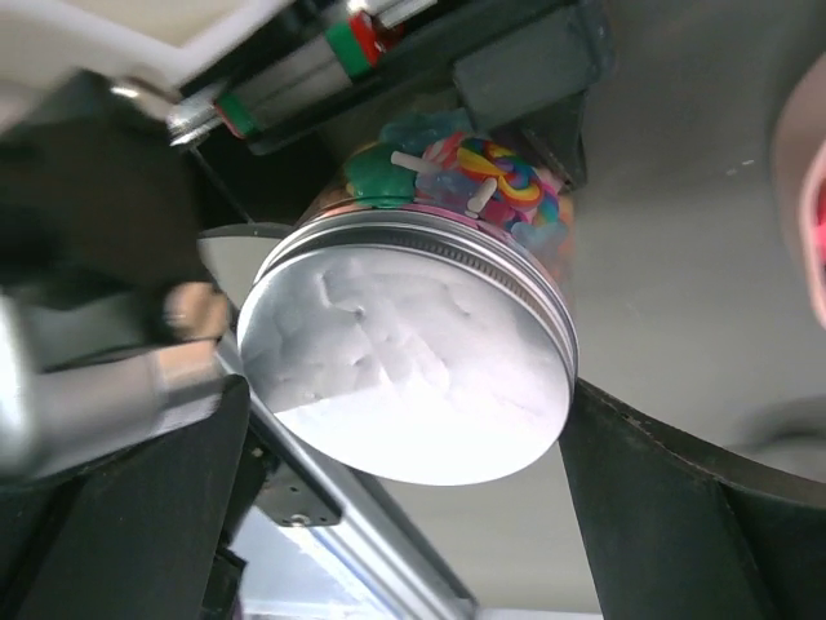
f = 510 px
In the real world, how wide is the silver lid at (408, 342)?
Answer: 3.1 inches.
